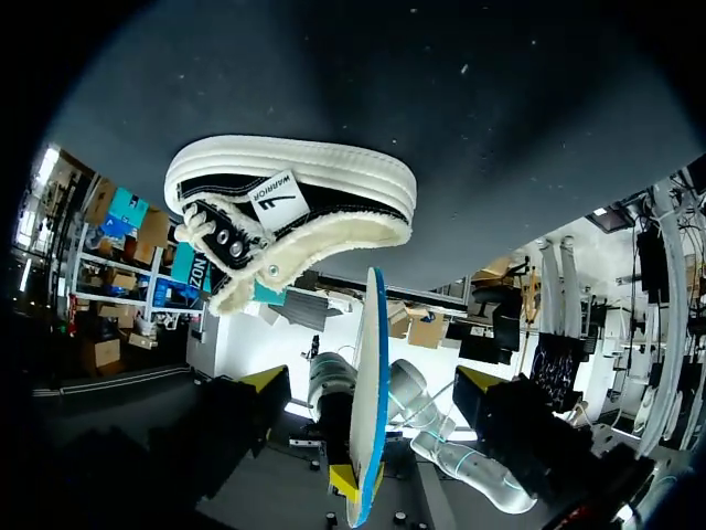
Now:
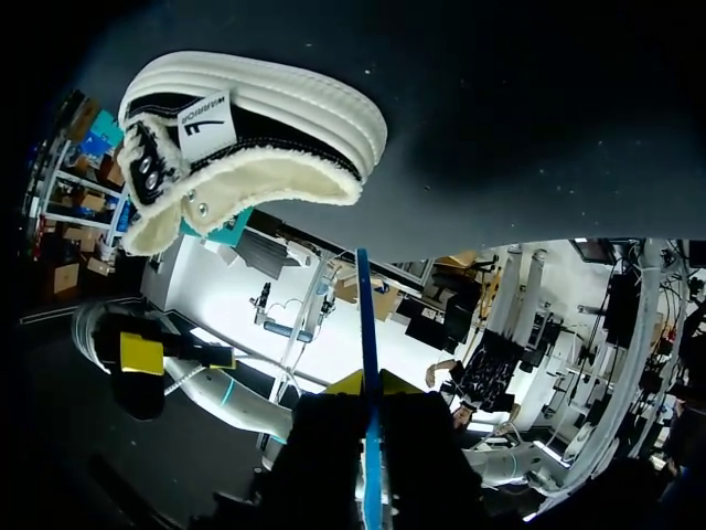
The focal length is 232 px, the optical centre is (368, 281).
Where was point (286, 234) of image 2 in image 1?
[325, 286]
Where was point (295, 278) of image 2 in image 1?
[341, 326]
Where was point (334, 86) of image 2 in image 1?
[372, 156]
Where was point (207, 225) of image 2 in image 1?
[281, 283]
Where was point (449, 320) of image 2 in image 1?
[498, 332]
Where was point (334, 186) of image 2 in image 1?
[390, 232]
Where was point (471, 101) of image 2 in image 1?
[470, 146]
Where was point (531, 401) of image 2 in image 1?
[595, 389]
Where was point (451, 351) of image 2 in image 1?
[507, 362]
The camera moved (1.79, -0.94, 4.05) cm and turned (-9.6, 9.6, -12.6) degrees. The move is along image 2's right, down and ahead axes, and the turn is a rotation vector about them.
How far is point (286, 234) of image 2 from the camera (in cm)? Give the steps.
Same point in image 1: (325, 286)
Lens distortion: small
Corrected for the turn = (325, 286) rotated by (9.6, -9.6, 12.6) degrees = (287, 232)
Disparity in y = 232 - 234 = -2 px, too small to triangulate
Depth ≈ 135.8 cm
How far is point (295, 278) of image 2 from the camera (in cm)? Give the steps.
Same point in image 1: (341, 326)
Lens distortion: small
Corrected for the turn = (341, 326) rotated by (9.6, -9.6, 12.6) degrees = (296, 276)
Disparity in y = 276 - 278 = -2 px, too small to triangulate
Depth ≈ 331.4 cm
